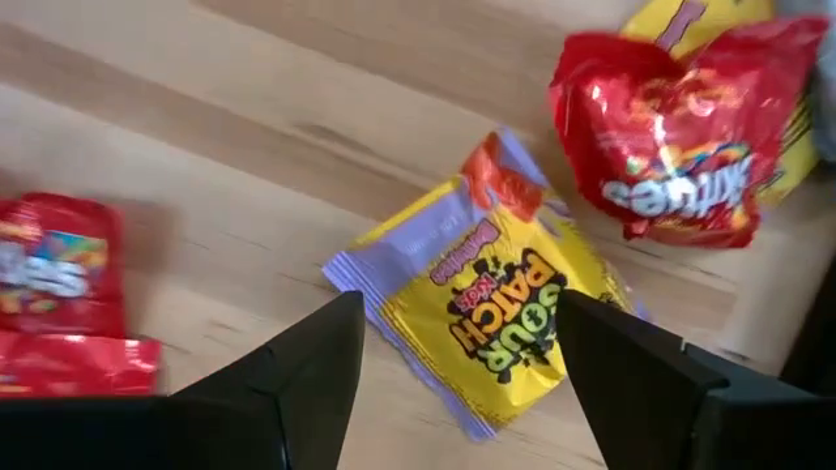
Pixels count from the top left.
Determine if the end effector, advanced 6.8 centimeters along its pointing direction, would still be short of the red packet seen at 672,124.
no
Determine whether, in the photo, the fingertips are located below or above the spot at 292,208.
below
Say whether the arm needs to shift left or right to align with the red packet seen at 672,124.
right
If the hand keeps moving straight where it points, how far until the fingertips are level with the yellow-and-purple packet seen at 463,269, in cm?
2.6
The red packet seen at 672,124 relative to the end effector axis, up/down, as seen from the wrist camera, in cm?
up: 4.3
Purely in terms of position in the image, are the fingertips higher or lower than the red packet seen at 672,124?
lower
